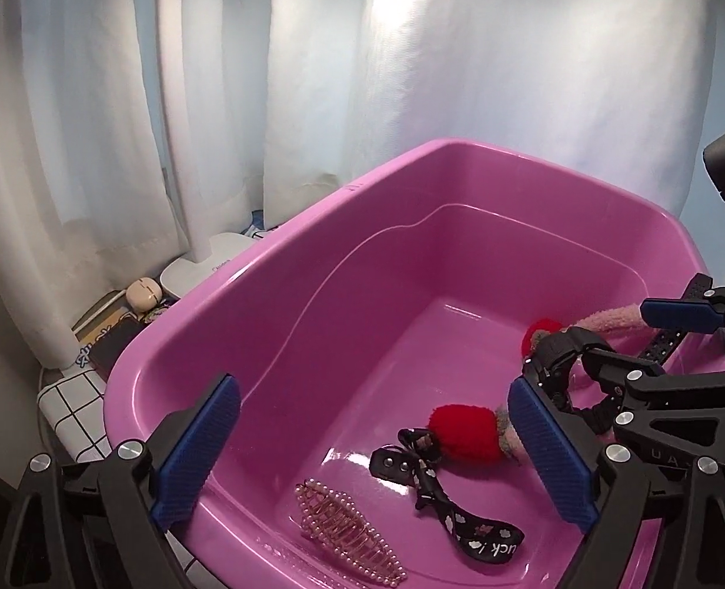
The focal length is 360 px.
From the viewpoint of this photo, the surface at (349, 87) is 39.7 centimetres away.
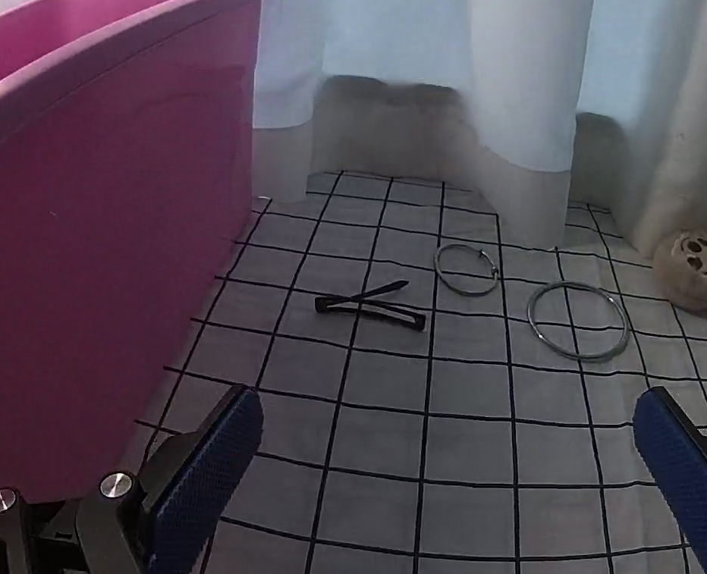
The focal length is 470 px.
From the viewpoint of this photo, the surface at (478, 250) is 33.9 centimetres away.
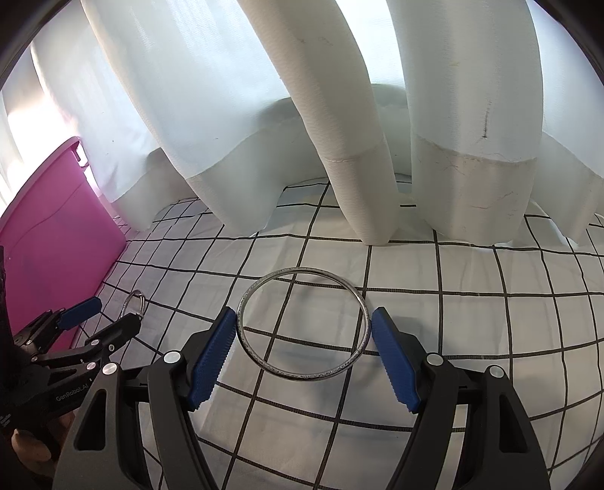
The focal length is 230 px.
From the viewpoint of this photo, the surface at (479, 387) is 5.5 centimetres away.
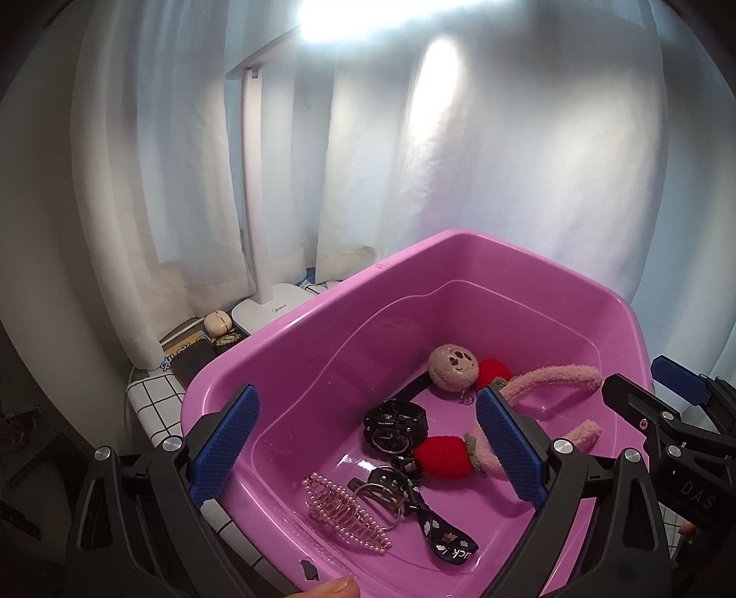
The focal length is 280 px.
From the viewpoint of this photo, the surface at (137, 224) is 30.5 centimetres away.
